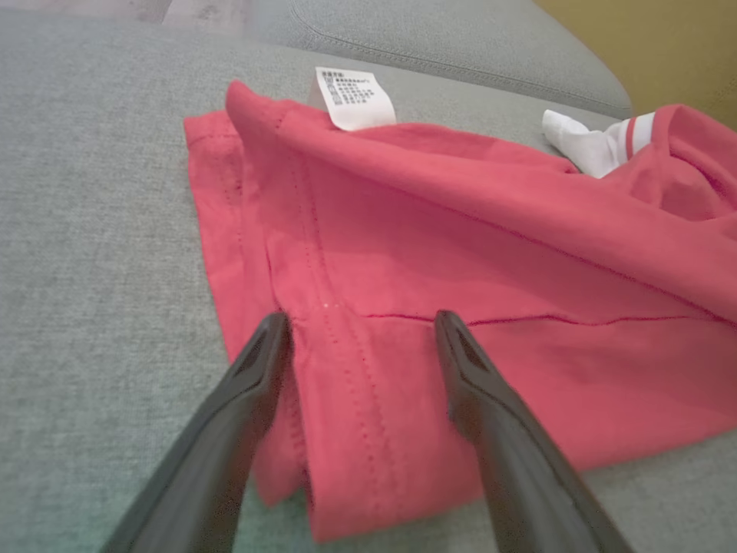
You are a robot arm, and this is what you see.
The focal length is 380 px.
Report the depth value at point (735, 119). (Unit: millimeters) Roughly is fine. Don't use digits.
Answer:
five hundred fifty-two millimetres
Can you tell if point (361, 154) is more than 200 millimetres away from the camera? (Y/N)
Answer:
N
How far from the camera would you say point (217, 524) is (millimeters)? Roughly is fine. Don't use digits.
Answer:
fifty-nine millimetres
